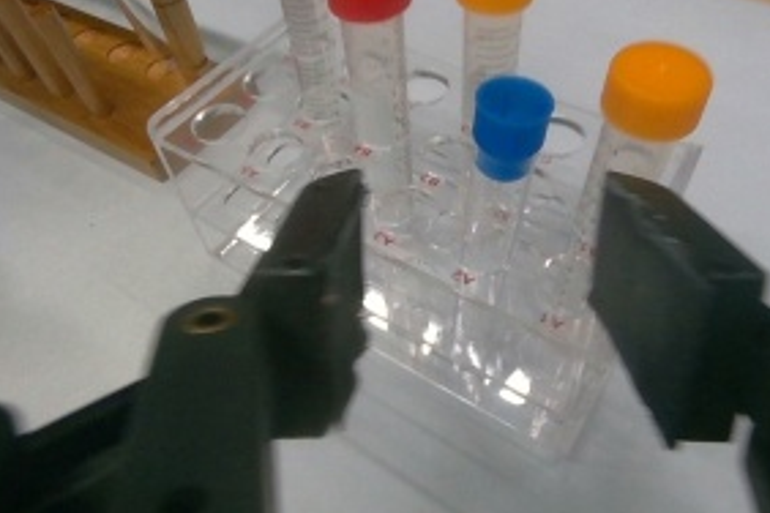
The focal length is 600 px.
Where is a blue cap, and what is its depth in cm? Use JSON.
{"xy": [514, 99], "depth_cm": 12.3}
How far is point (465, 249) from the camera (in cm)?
15.6
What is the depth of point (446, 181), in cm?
17.3
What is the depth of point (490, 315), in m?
0.145
